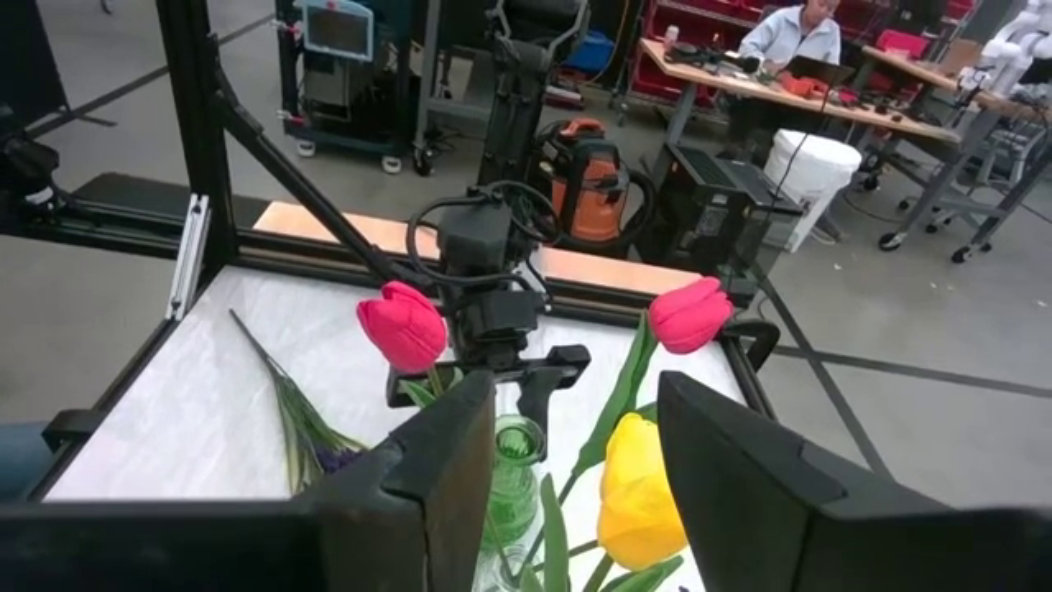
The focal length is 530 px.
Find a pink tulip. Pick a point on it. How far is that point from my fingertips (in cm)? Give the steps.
Where the fingertips would meet: pixel (580, 389), depth ≈ 10.9 cm
Pink tulip: pixel (403, 326), depth ≈ 24.6 cm
Ahead = object depth − fingertip depth = 24.6 − 10.9 = 13.7 cm
Right of the fingertips ≈ -6.9 cm
Down from the fingertips ≈ -0.6 cm
Distance = √(ahead² + right² + down²) = √(13.7² + (-6.9)² + (-0.6)²) = 15.4 cm
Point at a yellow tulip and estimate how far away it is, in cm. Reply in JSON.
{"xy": [641, 536], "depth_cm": 19.1}
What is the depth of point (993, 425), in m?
2.202
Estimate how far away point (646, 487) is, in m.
0.195
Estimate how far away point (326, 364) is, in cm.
61.3
